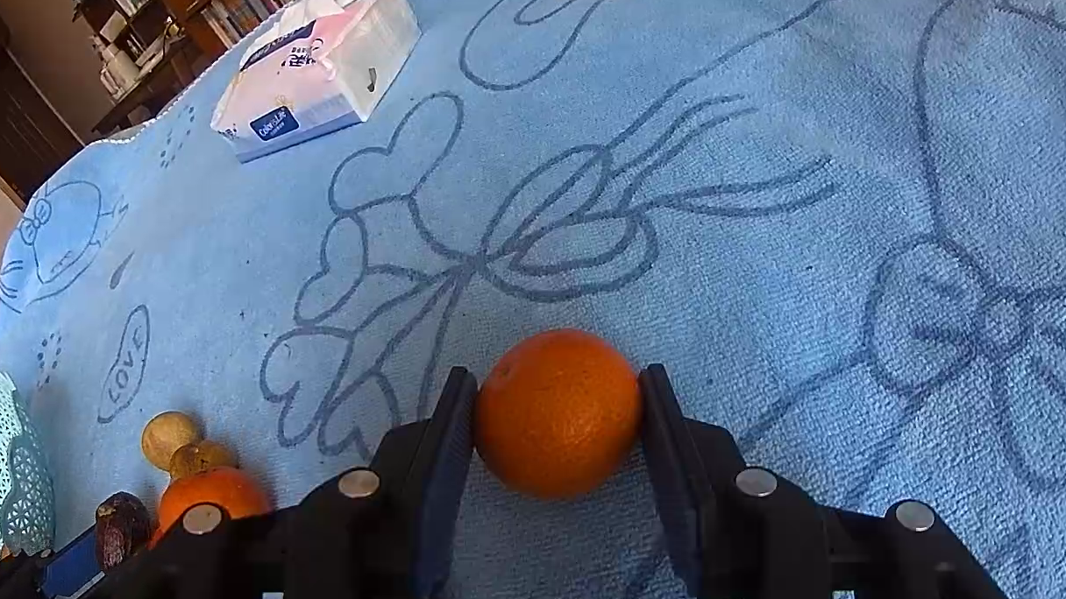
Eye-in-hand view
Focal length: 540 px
### Horizontal position check: is the orange at column 559, row 402 right or left of the blue cartoon-printed cloth at column 920, row 229 in the image?
left

### Is the measured width of the orange at column 559, row 402 below 8 cm?
yep

### To get the orange at column 559, row 402 onto the blue cartoon-printed cloth at column 920, row 229, is the required image direction down or up?
up

